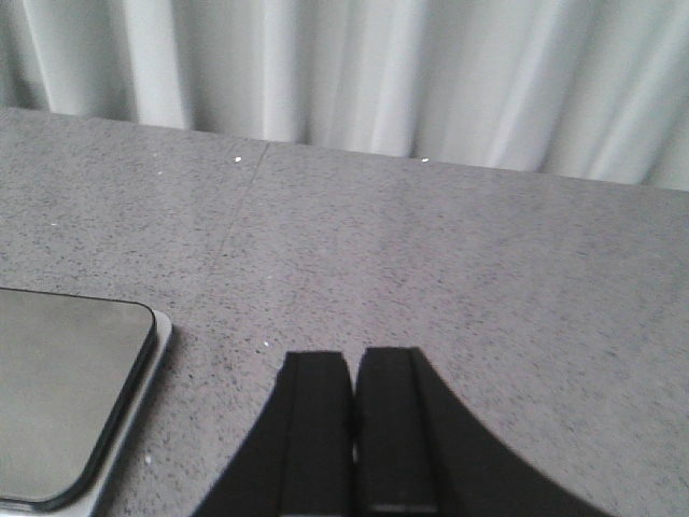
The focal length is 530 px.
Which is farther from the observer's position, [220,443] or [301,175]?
[301,175]

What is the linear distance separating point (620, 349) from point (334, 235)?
26.1 centimetres

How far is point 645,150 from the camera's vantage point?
23.88 inches

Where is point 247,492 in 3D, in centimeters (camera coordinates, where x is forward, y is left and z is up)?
(6.9, 1.2, -3.2)

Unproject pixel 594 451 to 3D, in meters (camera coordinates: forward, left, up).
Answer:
(0.358, -0.170, -0.137)

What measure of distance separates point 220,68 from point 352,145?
0.584 ft

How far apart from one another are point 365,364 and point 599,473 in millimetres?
317

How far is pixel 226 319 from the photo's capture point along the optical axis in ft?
1.37

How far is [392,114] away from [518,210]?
17.5cm

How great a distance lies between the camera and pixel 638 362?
1.377 feet

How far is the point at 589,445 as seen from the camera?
361 millimetres

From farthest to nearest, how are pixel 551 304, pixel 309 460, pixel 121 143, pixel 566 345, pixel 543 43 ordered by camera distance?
pixel 121 143 → pixel 543 43 → pixel 551 304 → pixel 566 345 → pixel 309 460

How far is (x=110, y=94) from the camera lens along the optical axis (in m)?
0.66

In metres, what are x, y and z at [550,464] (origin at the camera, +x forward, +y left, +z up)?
(0.348, -0.136, -0.142)

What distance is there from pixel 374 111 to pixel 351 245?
0.649ft

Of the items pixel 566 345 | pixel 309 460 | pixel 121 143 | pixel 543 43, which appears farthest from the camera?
pixel 121 143

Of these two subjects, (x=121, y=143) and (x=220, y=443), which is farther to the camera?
(x=121, y=143)

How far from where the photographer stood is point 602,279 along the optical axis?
49.2cm

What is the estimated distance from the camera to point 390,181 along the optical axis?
58.8cm

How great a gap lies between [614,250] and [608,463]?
0.792ft

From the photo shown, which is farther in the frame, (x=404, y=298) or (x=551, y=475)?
(x=404, y=298)

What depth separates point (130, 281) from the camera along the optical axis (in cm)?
44.0

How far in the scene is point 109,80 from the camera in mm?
646
